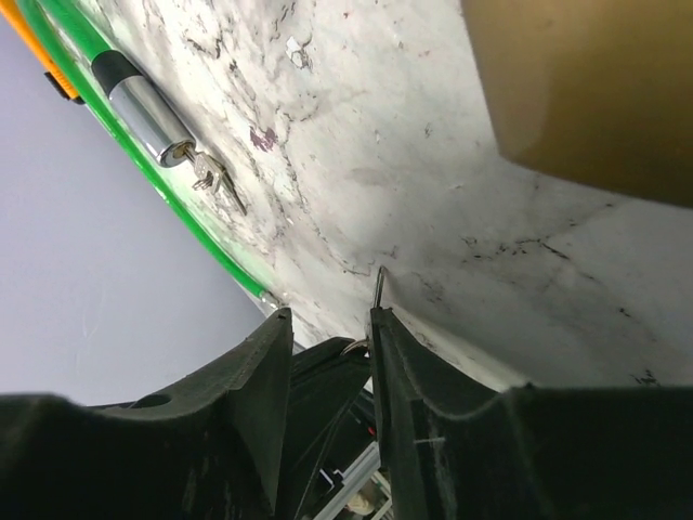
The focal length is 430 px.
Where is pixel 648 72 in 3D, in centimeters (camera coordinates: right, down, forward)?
(3.1, -2.0, 4.4)

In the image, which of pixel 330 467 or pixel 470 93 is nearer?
pixel 470 93

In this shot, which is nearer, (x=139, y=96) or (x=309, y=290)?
(x=139, y=96)

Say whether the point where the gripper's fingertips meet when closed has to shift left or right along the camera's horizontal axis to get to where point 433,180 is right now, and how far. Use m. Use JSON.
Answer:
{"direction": "right", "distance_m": 0.023}

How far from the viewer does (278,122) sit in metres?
0.127

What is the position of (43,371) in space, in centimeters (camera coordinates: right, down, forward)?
(-44.4, 15.7, 60.8)

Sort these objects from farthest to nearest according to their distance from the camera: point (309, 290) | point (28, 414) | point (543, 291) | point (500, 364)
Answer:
1. point (309, 290)
2. point (500, 364)
3. point (543, 291)
4. point (28, 414)

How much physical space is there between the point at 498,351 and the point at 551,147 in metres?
0.074

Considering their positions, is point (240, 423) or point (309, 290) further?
point (309, 290)

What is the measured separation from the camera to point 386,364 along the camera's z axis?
103 mm

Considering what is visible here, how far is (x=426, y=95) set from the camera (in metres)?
0.072

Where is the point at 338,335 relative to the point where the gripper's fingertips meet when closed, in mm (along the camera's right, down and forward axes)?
(-2, 31, 148)

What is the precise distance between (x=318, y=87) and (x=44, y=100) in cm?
68.5

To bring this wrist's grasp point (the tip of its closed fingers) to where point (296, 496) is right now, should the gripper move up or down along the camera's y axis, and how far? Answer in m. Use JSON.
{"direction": "down", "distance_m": 0.076}

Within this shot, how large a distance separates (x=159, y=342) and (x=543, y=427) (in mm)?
718

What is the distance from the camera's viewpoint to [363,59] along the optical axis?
0.078 metres

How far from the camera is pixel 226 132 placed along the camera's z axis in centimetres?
17.1

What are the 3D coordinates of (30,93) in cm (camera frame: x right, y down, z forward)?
(-44.9, -23.8, 59.0)

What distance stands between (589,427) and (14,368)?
76.0 centimetres

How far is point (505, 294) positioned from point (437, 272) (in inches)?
0.86

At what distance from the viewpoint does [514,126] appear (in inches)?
2.44

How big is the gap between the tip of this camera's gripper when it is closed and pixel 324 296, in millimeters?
97

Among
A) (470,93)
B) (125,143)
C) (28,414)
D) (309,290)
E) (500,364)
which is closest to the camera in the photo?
(28,414)

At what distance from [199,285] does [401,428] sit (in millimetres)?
661

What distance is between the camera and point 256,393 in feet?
0.283

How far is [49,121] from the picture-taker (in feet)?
1.967

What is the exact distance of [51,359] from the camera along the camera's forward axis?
0.611 metres
